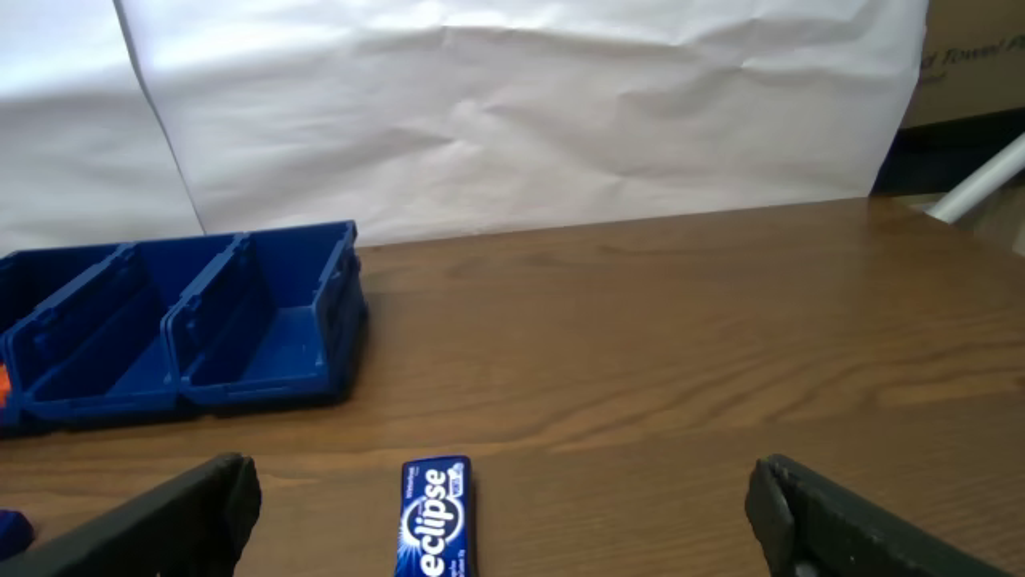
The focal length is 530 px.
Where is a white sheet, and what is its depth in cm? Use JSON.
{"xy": [513, 112], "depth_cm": 56.4}
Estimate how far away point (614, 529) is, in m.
0.277
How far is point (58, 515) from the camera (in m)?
0.314
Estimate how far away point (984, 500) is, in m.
0.279
